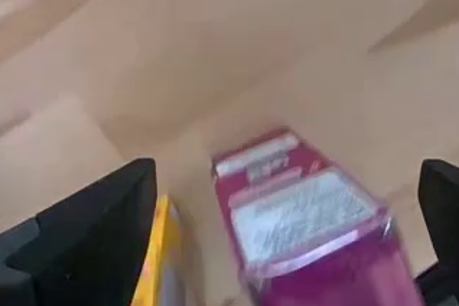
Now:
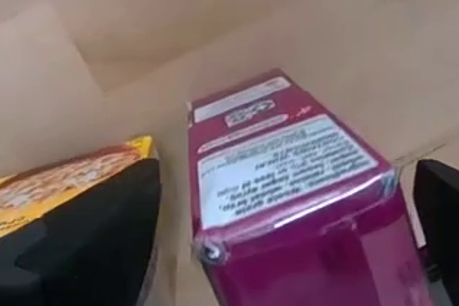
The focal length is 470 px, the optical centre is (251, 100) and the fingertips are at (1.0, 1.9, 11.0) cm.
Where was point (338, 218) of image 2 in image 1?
[350, 254]
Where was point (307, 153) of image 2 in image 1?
[322, 203]
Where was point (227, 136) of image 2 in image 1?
[252, 190]
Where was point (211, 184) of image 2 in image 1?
[247, 230]
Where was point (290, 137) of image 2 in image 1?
[306, 191]
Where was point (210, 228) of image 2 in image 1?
[252, 267]
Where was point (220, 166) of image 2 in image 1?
[251, 216]
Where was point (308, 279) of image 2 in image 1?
[330, 302]
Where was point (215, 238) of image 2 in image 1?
[257, 274]
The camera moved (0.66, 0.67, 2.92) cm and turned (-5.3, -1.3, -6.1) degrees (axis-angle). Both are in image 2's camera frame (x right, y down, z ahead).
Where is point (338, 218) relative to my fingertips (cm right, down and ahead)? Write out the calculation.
In image 1: (350, 254)
Lens distortion: small
Without the rotation = (350, 254) rotated by (5.3, 1.3, 6.1) degrees = (344, 218)
Parallax in x = 344 - 338 = 6 px, too small to triangulate
Depth ~ 9.1 cm
Right of the camera = (x - centre x) * depth / focal length = (338 - 251) * 9.1 / 470 = 1.7 cm
Down from the camera = (y - centre y) * depth / focal length = (218 - 100) * 9.1 / 470 = 2.3 cm
From the fingertips = (right, down, depth) - fingertips = (1.7, 2.3, 9.1) - (1.0, 1.9, 11.0) = (0.7, 0.4, -1.9) cm
Between the fingers? yes
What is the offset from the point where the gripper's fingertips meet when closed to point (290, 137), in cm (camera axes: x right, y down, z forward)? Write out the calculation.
In image 1: (306, 191)
Lens distortion: small, but there's too little parallax to triangulate reliably
Depth ~ 12.4 cm
Right of the camera = (x - centre x) * depth / focal length = (290 - 251) * 12.4 / 470 = 1.0 cm
Down from the camera = (y - centre y) * depth / focal length = (137 - 100) * 12.4 / 470 = 1.0 cm
From the fingertips = (right, down, depth) - fingertips = (1.0, 1.0, 12.4) - (1.0, 1.9, 11.0) = (0.0, -0.9, 1.4) cm
Between the fingers? no
